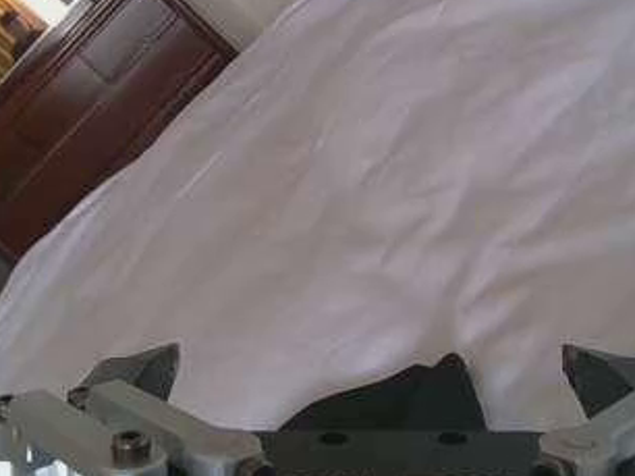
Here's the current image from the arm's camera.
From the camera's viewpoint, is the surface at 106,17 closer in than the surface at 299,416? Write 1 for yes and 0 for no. 0
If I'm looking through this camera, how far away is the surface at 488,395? 37 cm
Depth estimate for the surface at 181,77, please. 293 cm
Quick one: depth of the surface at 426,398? 39 cm
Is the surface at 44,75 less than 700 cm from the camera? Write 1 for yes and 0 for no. 1
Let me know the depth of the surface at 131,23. 284 cm
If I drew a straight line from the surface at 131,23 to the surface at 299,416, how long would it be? 261 cm
